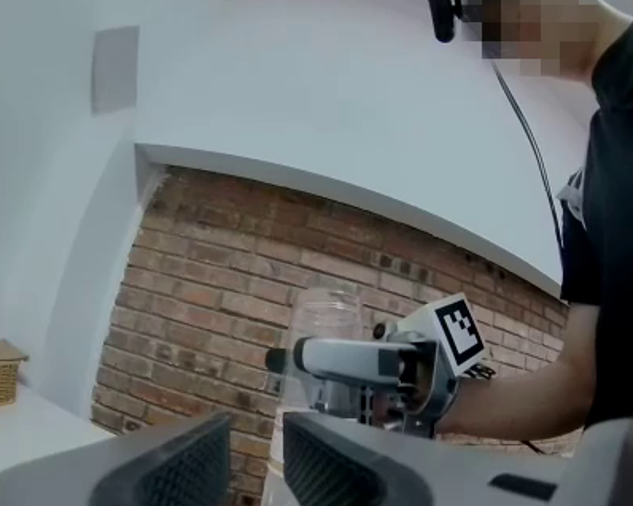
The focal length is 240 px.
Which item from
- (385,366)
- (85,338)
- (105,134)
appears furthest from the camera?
(105,134)

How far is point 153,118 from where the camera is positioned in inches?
19.58

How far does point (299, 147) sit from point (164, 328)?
1.847ft

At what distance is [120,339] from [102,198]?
37.2 centimetres

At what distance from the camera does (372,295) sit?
679 mm

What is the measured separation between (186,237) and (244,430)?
1.784 feet

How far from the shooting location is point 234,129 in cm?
54.0

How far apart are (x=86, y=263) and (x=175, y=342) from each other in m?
0.30

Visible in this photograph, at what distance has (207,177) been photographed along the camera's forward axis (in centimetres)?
67.4

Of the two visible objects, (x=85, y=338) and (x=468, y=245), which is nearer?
(x=85, y=338)

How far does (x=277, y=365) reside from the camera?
7.84 inches

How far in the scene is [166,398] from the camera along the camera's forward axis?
0.45m

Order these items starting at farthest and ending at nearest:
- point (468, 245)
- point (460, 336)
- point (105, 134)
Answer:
point (468, 245) → point (105, 134) → point (460, 336)

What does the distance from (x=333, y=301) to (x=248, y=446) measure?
0.55 m

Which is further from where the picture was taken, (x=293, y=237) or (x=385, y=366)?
(x=293, y=237)

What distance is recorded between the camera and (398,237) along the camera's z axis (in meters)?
0.76

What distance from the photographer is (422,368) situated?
18.1 cm

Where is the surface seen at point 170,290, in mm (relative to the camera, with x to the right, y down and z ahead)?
(-377, 88, 545)

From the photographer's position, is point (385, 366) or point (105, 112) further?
point (105, 112)

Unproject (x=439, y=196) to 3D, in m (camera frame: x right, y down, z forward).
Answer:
(0.320, -0.152, 0.626)

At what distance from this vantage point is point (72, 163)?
1.304 ft

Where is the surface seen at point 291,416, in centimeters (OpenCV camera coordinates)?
(-0.8, 7.2, 9.1)

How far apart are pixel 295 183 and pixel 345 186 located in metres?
0.13
